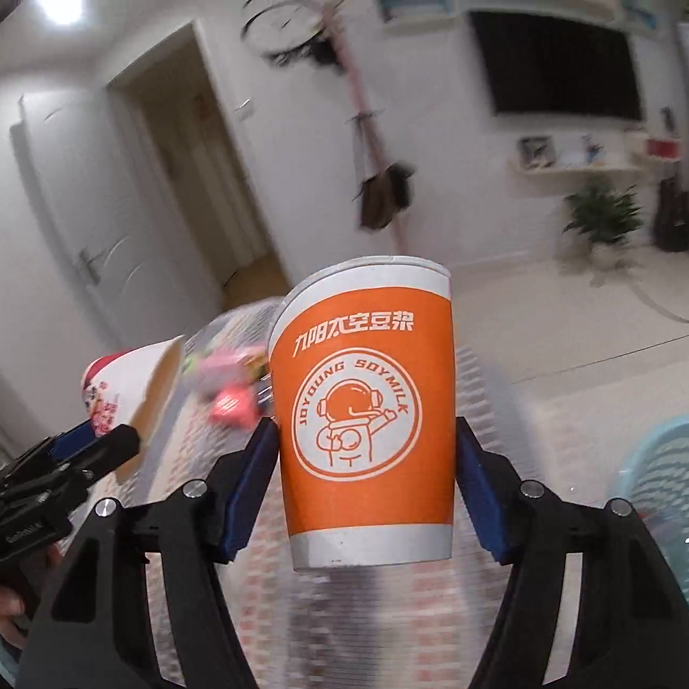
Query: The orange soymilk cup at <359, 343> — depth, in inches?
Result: 4.1 inches.
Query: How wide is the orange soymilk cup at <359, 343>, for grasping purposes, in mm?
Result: It's about 60 millimetres across.
